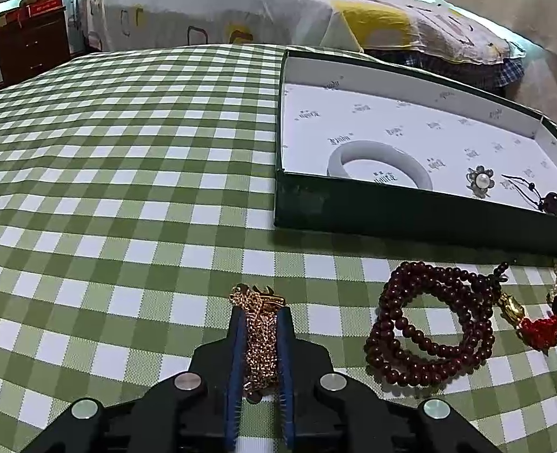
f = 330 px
depth at the spot at pixel (94,228) - 157 mm.
est. distance the spot at pixel (52,86) to the spot at pixel (457,283) - 429 mm.
the spot at pixel (309,1) range from camera - 462 mm.
the spot at pixel (457,283) camera range - 148 mm.
